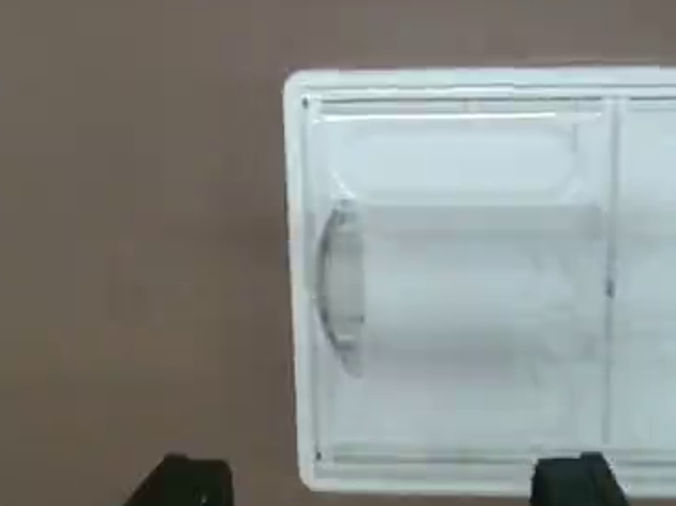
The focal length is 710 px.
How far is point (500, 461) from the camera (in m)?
0.48
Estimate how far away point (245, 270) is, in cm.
48.3
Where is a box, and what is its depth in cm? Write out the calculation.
Location: (622, 283)
Edge pixels: (628, 68), (628, 492)
Size in pixels = 492 − 68 = 424 px
Actual size ≈ 28.1 cm
Distance from the camera = focal length × actual size ÷ size in pixels = 710 × 28.1 ÷ 424 = 47.1 cm
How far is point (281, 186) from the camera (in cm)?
47.2
